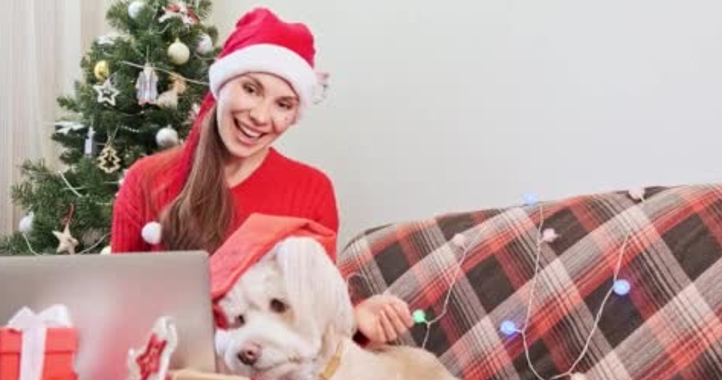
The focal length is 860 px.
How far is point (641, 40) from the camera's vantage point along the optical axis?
219cm

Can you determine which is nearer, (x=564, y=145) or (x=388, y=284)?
(x=388, y=284)

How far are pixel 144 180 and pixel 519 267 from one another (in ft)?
2.58

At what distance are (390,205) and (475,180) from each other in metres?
0.34

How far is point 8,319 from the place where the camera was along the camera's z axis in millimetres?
721

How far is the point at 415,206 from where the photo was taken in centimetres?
266

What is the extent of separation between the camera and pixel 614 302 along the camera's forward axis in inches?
65.5

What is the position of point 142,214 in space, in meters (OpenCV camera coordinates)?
(-0.41, 0.05, 1.57)

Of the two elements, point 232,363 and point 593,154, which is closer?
point 232,363

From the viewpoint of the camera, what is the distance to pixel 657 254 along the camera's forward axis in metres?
1.65

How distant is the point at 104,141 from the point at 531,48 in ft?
4.11

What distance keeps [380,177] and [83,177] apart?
0.93 metres

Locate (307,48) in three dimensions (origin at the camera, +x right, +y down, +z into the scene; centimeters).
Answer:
(-10, -27, 164)

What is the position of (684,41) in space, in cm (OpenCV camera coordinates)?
(79, -36, 213)

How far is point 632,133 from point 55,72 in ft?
6.26

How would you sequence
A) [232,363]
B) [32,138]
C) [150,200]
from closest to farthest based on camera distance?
1. [232,363]
2. [150,200]
3. [32,138]

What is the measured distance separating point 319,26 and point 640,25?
1.20 metres

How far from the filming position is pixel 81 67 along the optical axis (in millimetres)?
2682

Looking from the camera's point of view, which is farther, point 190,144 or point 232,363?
point 190,144

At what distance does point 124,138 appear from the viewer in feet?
8.05

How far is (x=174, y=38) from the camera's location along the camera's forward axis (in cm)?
248

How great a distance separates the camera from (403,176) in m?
2.71

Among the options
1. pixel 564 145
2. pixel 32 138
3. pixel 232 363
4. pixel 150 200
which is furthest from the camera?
pixel 32 138
